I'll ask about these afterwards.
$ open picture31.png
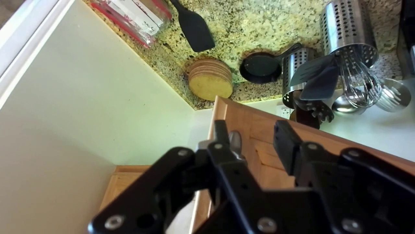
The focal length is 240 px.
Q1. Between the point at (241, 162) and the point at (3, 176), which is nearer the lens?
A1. the point at (241, 162)

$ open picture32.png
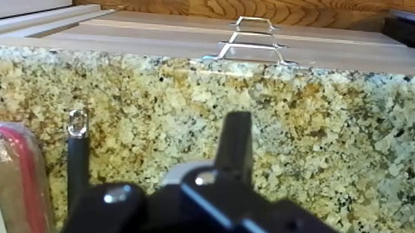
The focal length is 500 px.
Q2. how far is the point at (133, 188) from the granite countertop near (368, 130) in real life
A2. 51.9 cm

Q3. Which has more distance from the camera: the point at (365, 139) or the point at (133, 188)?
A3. the point at (365, 139)

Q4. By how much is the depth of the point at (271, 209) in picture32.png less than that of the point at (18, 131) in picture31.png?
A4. 44.5 cm

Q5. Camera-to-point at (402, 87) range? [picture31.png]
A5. 58.1 cm

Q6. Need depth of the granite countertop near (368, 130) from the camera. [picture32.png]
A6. 59.0 cm

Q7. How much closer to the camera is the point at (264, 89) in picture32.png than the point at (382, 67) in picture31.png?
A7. 20.2 cm

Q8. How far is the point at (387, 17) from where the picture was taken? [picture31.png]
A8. 70.0 cm

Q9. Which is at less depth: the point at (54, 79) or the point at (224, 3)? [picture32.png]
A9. the point at (54, 79)

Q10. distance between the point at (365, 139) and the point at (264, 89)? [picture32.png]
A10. 14.0 cm

